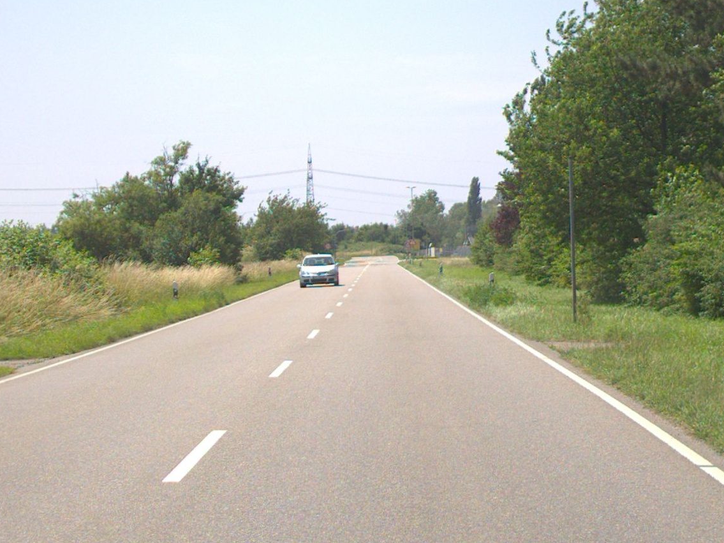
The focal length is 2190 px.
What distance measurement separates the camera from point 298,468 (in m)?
15.1

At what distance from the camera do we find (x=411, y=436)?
57.9 feet

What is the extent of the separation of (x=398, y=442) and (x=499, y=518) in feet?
15.6

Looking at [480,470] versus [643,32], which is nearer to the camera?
[480,470]

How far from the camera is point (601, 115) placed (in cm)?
6225

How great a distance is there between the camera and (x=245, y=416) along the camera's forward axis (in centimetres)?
1983

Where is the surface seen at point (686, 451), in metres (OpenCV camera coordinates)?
(2.41, 1.33, 16.24)

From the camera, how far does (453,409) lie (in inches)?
802

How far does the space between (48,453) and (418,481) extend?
365 centimetres

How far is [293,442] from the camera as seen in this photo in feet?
55.5

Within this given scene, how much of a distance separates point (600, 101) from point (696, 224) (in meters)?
14.0

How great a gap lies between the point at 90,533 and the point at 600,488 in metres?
3.62

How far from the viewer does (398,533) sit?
11590 mm

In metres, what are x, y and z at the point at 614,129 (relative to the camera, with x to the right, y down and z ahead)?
(7.13, -3.97, 61.63)

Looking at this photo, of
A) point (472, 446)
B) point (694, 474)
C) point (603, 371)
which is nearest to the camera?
point (694, 474)

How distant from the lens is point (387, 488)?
1384 centimetres

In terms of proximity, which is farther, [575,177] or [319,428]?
[575,177]

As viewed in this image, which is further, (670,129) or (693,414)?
(670,129)

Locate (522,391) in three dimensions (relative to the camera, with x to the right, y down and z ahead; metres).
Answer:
(1.68, 1.25, 22.84)

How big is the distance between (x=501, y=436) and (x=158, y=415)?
13.4 feet

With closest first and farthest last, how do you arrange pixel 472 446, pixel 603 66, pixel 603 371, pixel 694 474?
pixel 694 474
pixel 472 446
pixel 603 371
pixel 603 66

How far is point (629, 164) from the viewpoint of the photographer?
200 ft

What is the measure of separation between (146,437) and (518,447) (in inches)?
125
